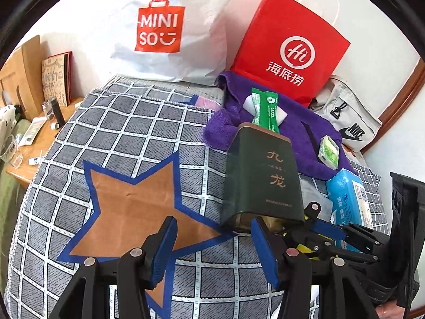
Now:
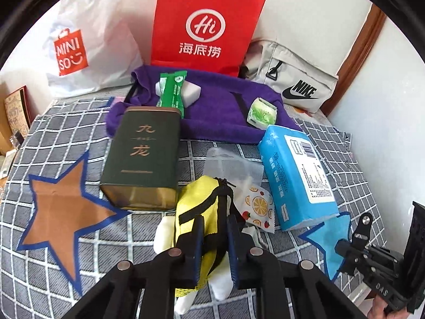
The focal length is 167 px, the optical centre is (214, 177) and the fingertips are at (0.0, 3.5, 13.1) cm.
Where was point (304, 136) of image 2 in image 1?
[360, 181]
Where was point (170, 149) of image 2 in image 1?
[297, 184]
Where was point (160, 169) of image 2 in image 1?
[295, 203]
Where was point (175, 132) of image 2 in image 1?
[294, 165]
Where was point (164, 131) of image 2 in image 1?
[289, 163]
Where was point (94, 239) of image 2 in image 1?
[195, 262]
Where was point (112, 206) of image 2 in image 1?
[218, 226]
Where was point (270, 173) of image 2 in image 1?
[336, 209]
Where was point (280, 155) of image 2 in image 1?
[349, 197]
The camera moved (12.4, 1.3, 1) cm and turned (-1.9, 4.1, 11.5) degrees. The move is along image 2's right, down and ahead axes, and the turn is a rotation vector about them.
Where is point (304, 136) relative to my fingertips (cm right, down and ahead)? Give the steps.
In image 1: (360, 181)
Lens distortion: too large to triangulate
Depth by eye: about 25.5 cm
Right of the camera: about 15.8 cm
Down from the camera: about -7.3 cm
From the fingertips = (right, down, depth) - fingertips = (15.8, -7.3, 25.5) - (0.0, 3.5, 13.1) = (15.8, -10.8, 12.4) cm
Between the fingers? no
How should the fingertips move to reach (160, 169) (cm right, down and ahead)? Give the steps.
In image 1: (295, 203)
Lens distortion: too large to triangulate
Depth by eye: about 14.9 cm
Right of the camera: about -5.0 cm
Down from the camera: about -0.8 cm
From the fingertips = (right, down, depth) - fingertips = (-5.0, -0.8, 14.9) - (0.0, 3.5, 13.1) = (-5.0, -4.3, 1.8) cm
Between the fingers? no
